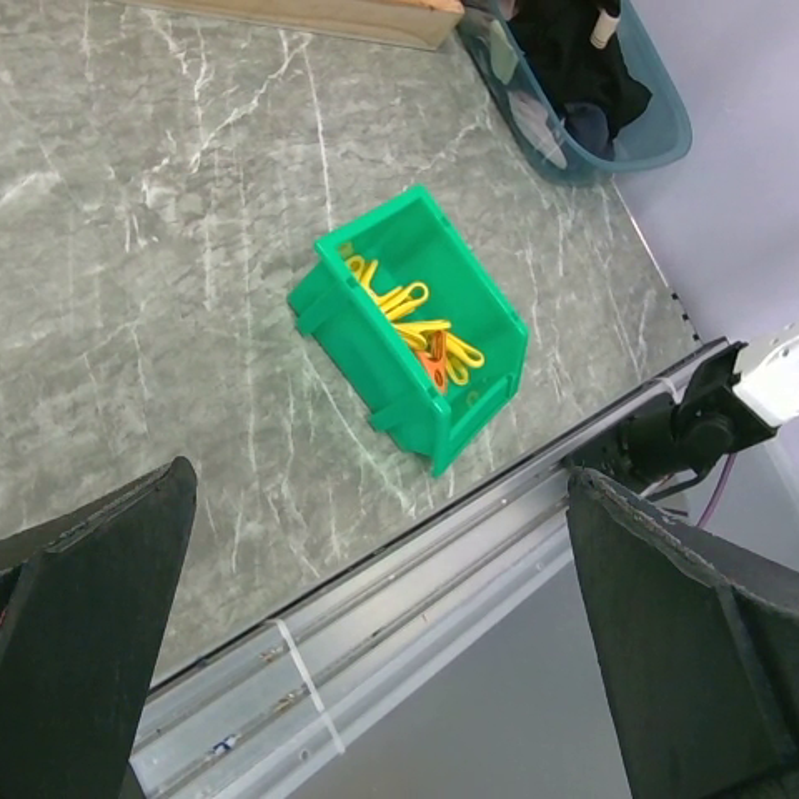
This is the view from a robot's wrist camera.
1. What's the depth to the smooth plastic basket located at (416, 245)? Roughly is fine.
0.51 meters.
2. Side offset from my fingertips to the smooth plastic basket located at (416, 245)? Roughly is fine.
Right 0.01 meters.
